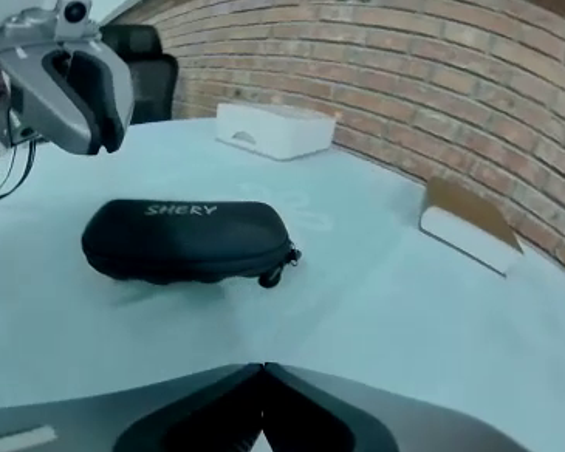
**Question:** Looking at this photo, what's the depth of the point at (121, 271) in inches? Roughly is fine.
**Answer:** ~6 inches

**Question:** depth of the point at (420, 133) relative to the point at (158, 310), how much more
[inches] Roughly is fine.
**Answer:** ~17 inches

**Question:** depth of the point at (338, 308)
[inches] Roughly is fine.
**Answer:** ~7 inches

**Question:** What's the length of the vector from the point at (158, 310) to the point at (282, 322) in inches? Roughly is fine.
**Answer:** ~4 inches

